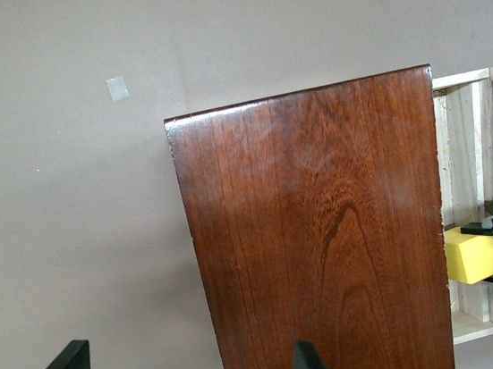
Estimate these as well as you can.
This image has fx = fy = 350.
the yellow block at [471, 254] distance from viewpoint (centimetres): 38.9
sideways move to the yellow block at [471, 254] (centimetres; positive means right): 30.1
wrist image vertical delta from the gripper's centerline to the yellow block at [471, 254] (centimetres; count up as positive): 0.2
